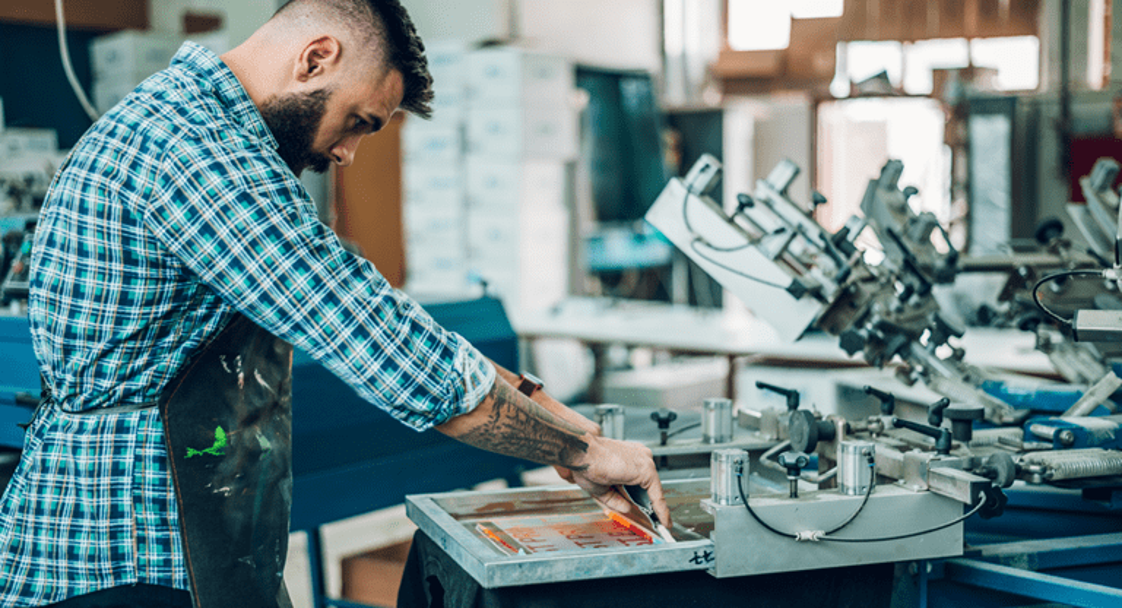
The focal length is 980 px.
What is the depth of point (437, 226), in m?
4.926
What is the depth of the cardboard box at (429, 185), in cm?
489.8
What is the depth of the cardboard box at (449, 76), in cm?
486.7
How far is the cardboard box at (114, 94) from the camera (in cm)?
481.2
